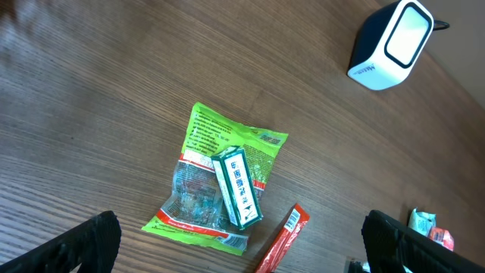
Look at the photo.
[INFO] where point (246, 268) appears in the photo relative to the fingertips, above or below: Below
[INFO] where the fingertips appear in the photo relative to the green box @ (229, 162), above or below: Below
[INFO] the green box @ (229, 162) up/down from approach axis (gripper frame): Down by 0.079 metres
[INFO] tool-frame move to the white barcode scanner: Right by 0.235 metres; up by 0.056 metres; forward by 0.336 metres
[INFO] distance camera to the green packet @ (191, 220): 0.282 metres
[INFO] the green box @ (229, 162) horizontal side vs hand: Left
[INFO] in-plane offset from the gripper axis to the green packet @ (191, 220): Left by 0.059 metres; down by 0.137 metres
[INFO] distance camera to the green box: 0.284 metres
